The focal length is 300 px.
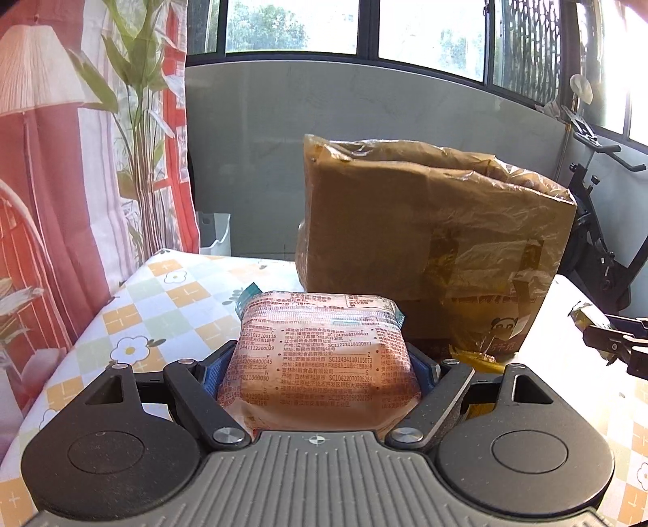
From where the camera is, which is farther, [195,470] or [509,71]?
[509,71]

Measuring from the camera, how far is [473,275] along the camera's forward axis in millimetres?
269

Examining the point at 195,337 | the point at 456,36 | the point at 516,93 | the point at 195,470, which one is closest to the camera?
the point at 195,470

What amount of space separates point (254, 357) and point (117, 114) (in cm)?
51.6

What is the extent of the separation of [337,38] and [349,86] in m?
0.324

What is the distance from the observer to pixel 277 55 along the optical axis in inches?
46.10

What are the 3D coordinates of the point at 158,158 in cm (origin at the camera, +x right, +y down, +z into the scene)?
(-33.7, -25.0, 54.8)

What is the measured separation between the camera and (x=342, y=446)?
0.058m

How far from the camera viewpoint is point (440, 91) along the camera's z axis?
1193mm

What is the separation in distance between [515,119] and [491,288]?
1.619 m

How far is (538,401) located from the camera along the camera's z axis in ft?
0.232

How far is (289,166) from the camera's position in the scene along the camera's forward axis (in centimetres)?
135.2

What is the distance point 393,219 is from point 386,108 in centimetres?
126.5

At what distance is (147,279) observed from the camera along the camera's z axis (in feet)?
1.477

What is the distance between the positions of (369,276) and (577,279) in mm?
1638

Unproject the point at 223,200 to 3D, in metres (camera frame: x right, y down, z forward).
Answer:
(-0.455, -0.364, 1.399)

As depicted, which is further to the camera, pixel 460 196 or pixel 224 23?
pixel 224 23

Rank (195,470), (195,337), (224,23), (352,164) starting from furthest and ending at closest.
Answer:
(224,23) > (195,337) > (352,164) > (195,470)

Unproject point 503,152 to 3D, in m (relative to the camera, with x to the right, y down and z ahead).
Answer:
(1.044, -0.691, 1.368)

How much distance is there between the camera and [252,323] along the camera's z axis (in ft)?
0.426

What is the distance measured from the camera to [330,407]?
0.103 metres

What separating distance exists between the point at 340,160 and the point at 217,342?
25.1 centimetres

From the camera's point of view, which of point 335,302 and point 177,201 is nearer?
point 335,302
